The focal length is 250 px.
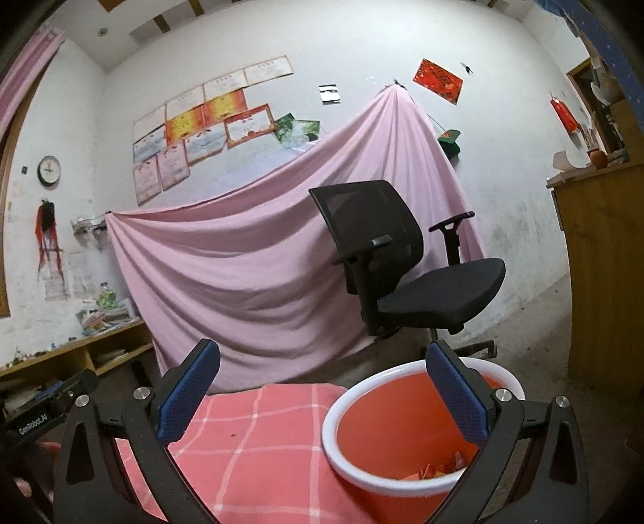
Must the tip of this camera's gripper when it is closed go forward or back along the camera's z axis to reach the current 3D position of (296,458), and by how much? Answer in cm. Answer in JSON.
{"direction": "forward", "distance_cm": 10.3}

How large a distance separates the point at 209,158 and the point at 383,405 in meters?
1.350

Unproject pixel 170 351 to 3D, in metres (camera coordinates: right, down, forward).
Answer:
(-0.745, 0.410, 1.032)

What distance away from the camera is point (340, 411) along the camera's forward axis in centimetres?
32.3

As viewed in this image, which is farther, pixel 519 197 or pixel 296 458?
pixel 519 197

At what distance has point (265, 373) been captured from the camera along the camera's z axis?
1.089m

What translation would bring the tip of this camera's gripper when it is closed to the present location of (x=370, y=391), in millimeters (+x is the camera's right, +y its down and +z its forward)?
(85, 167, 246)

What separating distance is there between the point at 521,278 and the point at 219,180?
1.871 metres

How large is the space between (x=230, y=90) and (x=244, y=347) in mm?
1462

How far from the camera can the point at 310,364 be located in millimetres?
1104

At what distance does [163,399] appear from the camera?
0.061 meters

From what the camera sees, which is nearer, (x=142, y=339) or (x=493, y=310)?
(x=142, y=339)

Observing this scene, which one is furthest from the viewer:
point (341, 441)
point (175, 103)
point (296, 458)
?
point (175, 103)

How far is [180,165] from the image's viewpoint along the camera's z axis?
115.5 cm

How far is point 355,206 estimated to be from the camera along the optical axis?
961mm

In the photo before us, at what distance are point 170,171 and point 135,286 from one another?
67.2 centimetres

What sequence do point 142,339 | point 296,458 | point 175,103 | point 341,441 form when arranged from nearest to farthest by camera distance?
point 296,458 → point 341,441 → point 142,339 → point 175,103

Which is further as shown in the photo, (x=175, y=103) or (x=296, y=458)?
(x=175, y=103)

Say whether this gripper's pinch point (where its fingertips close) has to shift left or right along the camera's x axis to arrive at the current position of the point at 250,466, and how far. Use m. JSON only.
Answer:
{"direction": "left", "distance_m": 0.084}

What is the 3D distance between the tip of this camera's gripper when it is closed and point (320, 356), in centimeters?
104.9

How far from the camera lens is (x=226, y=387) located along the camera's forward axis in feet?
3.485

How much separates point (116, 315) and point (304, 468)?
1267mm

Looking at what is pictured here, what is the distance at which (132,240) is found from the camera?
1067mm

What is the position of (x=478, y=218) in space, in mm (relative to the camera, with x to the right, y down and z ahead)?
(897, -290, 1164)

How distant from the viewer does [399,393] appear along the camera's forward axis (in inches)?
14.74

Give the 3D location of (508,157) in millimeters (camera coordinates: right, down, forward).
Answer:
(1242, -738, 1148)

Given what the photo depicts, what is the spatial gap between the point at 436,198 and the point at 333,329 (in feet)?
2.702
